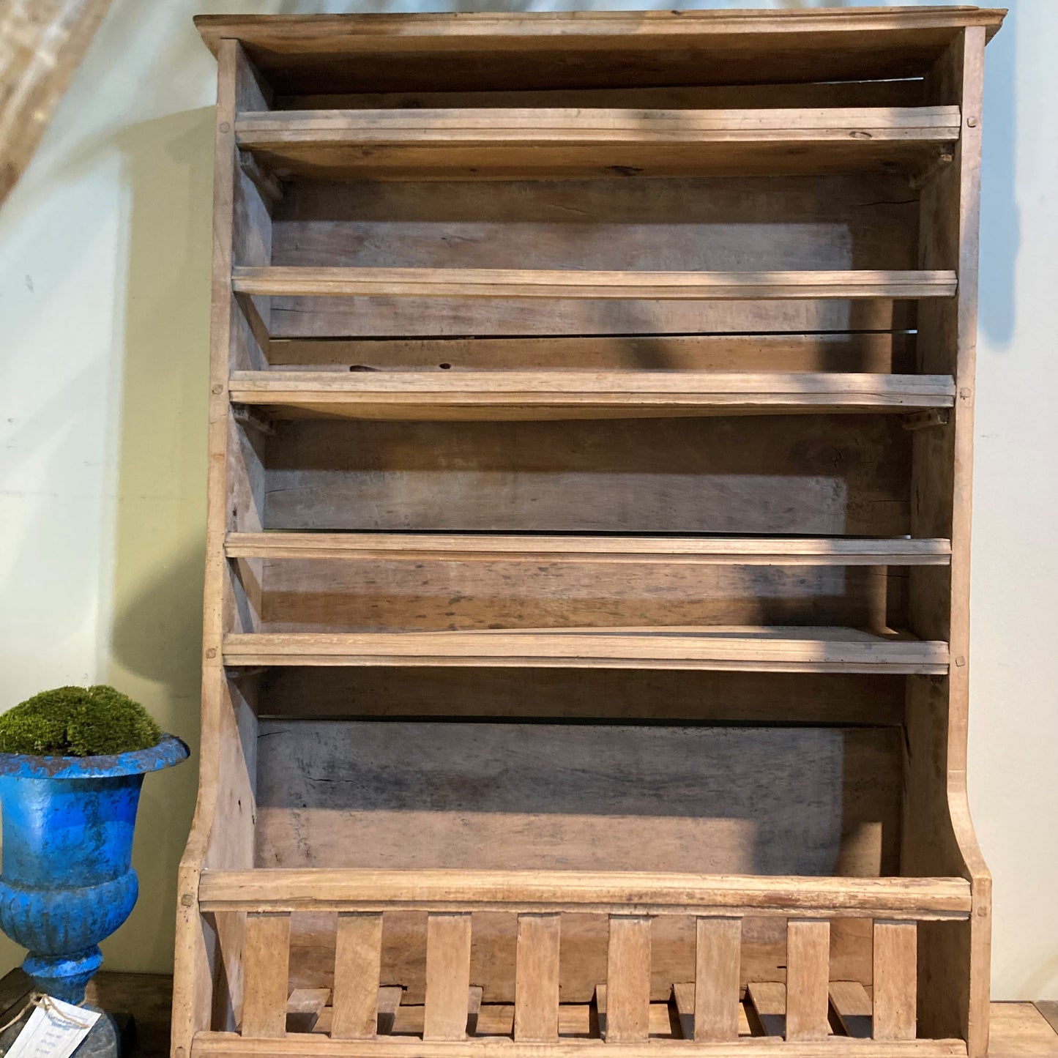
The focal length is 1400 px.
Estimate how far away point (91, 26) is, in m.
2.282
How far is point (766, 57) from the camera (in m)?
2.084
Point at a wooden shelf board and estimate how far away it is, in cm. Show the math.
Position in the image: (575, 31)
Opposite edges: (201, 31), (1001, 18)
Apparent size = √((1001 − 201)² + (31 − 18)²) = 800 px
Real size ≈ 113.3 cm
Distance from the camera = focal length × real size ÷ apparent size = 1400 × 113.3 ÷ 800 = 198.3 cm
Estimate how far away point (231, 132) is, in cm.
200.3
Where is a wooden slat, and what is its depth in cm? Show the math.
Position in the image: (580, 894)
Opposite edges: (199, 889), (966, 899)
Apparent size = √((966 − 199)² + (899 − 889)²) = 767 px
Real size ≈ 102.5 cm
Distance from the camera = focal length × real size ÷ apparent size = 1400 × 102.5 ÷ 767 = 187.1 cm
